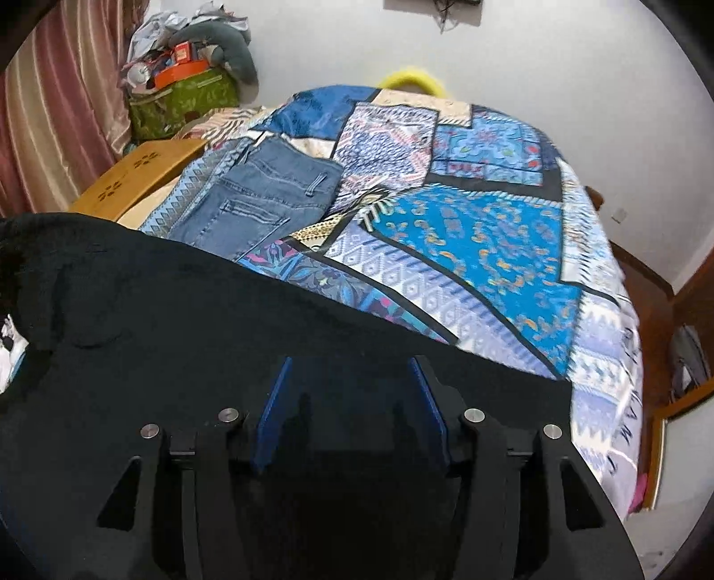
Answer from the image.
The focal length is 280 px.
Prompt: Is the spot at (x=177, y=149) less than 110 centimetres out from the lens? Reply YES or NO.
Response: YES.

Prompt: is the camera less than 50 centimetres away from the spot at (x=574, y=342)
Reply YES or NO.
Response: YES.

Prompt: Depth check: is the spot at (x=366, y=259) in front of the spot at (x=251, y=74) from the camera's point of view? Reply YES or NO.
Response: YES.

Prompt: Is it more than 20 centimetres from the camera to the spot at (x=288, y=179)? Reply YES or NO.
Response: YES.

Prompt: Could you estimate how far the spot at (x=516, y=344) is from the camera (cm)? Round it. Don't use digits.
Response: Twenty centimetres.

